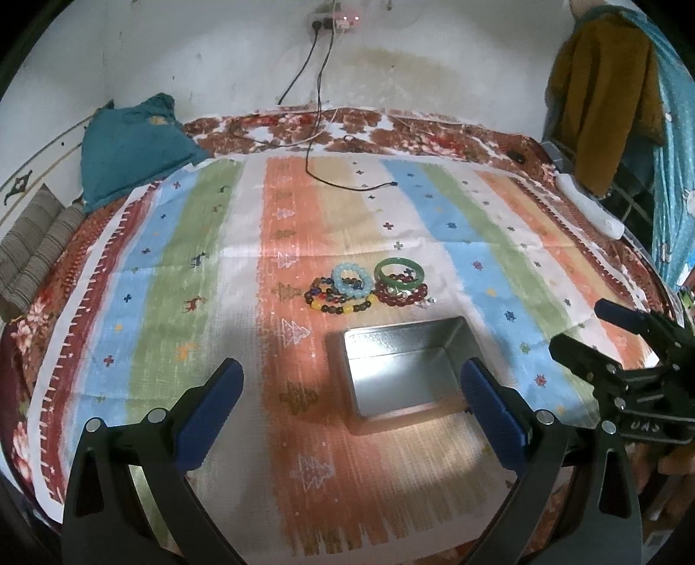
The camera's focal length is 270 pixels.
Prompt: How far is the point at (496, 308) from me, looking through this camera? (Unit: m)
Response: 0.384

Prompt: Is it the point at (235, 321) or the point at (517, 196) that's closer to the camera?
Response: point at (235, 321)

Prompt: Checking: how far is the point at (211, 354) from my camera right now? (Unit: m)
Response: 0.280

Prompt: I need to know: is the point at (530, 157) over 0.7 meters from the camera?
Response: Yes

